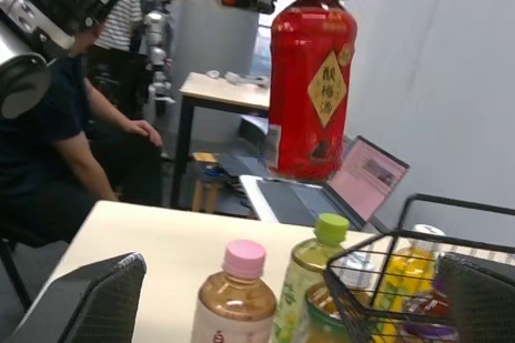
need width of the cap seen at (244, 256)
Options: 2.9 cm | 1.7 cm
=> 2.9 cm
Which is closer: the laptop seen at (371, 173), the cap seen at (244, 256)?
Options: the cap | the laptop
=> the cap
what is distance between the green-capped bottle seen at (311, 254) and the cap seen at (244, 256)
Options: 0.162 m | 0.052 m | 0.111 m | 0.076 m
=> 0.111 m
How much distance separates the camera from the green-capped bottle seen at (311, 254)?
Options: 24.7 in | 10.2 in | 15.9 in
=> 15.9 in
